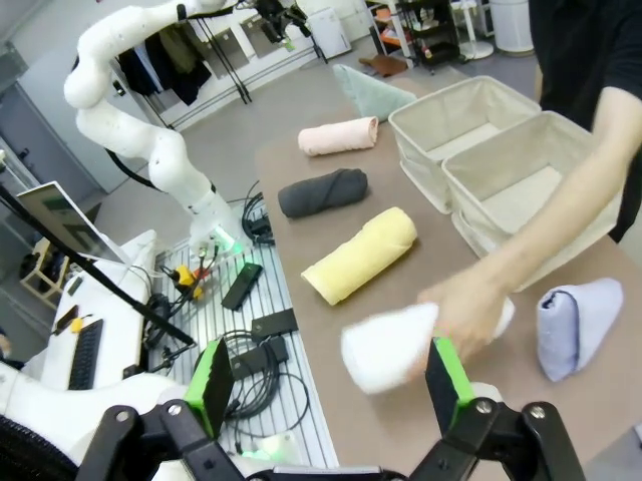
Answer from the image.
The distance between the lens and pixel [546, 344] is 38.2 cm.
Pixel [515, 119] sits 71.2 cm from the camera.
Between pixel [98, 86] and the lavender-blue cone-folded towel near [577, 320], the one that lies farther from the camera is pixel [98, 86].
